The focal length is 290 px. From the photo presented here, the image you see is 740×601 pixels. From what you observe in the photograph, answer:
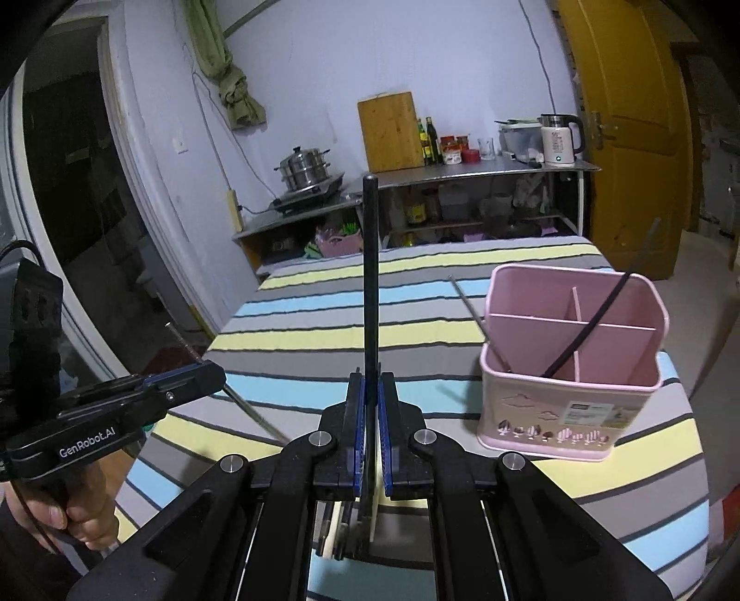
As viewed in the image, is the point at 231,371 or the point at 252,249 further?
the point at 252,249

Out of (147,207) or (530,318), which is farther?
(147,207)

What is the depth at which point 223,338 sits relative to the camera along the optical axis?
518 millimetres

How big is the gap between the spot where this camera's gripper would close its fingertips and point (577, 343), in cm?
15.8

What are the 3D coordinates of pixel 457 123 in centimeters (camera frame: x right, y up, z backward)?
(48.0, 100.5, -124.3)

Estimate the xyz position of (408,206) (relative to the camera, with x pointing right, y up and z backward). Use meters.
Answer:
(0.218, 0.565, -1.476)

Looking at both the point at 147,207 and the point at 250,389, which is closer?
the point at 250,389

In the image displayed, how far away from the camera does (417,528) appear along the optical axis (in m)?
0.187

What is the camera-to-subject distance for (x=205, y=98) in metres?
1.060

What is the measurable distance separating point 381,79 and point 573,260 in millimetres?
1420

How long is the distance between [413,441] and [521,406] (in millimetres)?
150

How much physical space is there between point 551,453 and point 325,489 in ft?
0.781

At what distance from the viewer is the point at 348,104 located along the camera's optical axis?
1.292m

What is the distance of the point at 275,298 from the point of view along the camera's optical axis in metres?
0.592

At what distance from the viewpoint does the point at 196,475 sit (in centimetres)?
27.4

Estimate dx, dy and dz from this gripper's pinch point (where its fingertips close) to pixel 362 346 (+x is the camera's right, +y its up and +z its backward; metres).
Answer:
(-0.009, -0.016, -0.270)

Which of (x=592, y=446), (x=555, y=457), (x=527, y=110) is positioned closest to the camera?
(x=592, y=446)

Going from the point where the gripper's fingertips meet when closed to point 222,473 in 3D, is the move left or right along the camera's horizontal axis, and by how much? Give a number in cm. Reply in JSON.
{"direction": "left", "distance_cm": 4.0}

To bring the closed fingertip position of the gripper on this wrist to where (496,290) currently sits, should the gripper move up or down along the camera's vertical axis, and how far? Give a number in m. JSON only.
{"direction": "up", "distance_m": 0.052}

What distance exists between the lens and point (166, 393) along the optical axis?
0.387 ft

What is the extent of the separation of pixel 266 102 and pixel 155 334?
2.295 m

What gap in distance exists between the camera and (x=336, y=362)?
1.274ft

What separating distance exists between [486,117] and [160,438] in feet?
5.879

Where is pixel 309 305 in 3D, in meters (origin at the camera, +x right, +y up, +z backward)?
(-0.111, 0.008, -0.530)

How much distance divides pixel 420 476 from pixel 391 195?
4.947 ft

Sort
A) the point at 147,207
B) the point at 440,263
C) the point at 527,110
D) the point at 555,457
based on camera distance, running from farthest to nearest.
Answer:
the point at 527,110
the point at 147,207
the point at 440,263
the point at 555,457

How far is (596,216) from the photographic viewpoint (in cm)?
102.4
